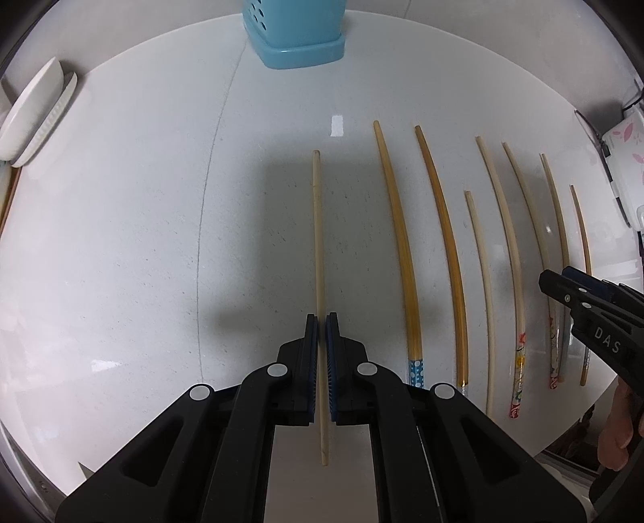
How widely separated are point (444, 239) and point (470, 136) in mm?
109

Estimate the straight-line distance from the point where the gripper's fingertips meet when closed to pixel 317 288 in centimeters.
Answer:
2.3

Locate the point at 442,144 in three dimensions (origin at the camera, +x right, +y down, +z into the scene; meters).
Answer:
(0.096, -0.094, 0.159)

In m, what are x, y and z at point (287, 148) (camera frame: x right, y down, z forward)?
(-0.020, -0.077, 0.150)

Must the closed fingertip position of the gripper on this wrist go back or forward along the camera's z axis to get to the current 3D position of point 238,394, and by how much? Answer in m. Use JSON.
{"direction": "back", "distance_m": 0.065}

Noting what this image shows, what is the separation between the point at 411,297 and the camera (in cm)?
13.9

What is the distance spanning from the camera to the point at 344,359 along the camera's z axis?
0.086m

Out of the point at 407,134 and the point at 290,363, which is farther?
the point at 407,134

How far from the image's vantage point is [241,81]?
16.0cm

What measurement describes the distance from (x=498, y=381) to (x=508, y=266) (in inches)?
3.46

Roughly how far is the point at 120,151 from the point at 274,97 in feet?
0.462

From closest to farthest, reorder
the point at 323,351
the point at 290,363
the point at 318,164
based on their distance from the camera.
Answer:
1. the point at 290,363
2. the point at 323,351
3. the point at 318,164

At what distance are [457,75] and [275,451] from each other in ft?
1.228

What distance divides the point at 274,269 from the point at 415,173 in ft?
0.369

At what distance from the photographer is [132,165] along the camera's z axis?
14.4 centimetres

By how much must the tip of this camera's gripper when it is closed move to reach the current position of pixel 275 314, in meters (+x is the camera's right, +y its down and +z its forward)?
(-0.024, -0.007, 0.003)

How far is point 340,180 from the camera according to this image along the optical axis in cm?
14.8

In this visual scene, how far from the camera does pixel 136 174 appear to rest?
0.143m

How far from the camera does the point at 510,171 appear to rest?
16.2cm

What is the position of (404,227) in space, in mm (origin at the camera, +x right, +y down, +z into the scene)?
(53, -23, 145)

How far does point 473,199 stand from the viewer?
15.3cm

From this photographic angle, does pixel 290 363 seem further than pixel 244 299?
No

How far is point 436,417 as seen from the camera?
0.056 meters

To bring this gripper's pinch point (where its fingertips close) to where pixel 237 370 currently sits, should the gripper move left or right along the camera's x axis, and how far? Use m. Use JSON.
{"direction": "left", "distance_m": 0.046}

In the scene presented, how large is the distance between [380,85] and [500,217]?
14.7 centimetres

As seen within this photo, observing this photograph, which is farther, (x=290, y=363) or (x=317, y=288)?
(x=317, y=288)

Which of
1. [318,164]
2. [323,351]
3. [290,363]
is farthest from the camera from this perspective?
[318,164]
